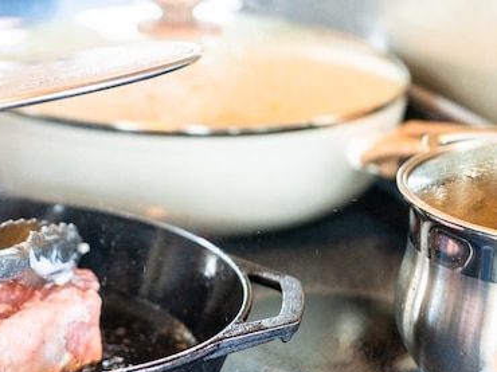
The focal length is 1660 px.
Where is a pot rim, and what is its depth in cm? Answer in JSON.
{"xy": [214, 132], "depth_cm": 113.1}
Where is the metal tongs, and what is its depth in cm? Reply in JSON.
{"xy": [4, 253], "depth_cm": 103.8}
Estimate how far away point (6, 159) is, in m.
1.224
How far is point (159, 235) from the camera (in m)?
1.113
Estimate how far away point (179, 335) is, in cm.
108.5
